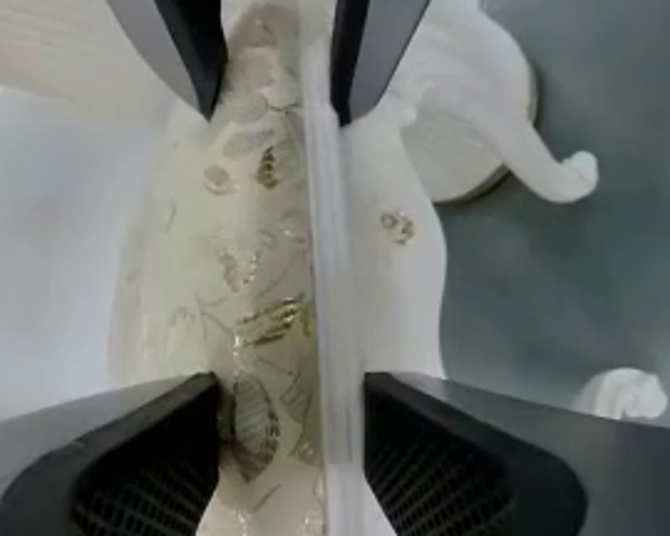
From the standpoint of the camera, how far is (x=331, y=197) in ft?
0.347

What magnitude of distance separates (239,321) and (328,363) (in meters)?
0.026

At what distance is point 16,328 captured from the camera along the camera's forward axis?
0.460 m

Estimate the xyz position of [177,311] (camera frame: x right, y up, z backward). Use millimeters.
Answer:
(-46, -14, -106)

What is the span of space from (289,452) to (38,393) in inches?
23.27

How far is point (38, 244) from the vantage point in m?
0.490

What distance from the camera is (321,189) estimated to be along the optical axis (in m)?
0.105

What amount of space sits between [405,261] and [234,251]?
5.7 centimetres

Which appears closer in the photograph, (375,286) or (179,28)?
(179,28)

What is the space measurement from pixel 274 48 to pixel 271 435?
0.118 m

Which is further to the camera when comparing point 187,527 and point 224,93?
point 224,93

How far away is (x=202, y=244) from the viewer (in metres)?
0.104

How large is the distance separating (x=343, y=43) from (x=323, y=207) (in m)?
0.049

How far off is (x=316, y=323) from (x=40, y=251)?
1.978 ft

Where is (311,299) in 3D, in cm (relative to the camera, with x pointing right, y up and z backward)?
(-0.6, -0.8, -10.0)

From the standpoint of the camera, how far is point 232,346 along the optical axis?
0.325ft

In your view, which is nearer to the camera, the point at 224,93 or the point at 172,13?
the point at 172,13

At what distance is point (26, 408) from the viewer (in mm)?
455

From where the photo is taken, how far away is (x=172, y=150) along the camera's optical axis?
0.116m

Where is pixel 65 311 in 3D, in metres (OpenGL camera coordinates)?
(-0.418, -0.085, -0.509)

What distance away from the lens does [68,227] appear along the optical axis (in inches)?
20.42
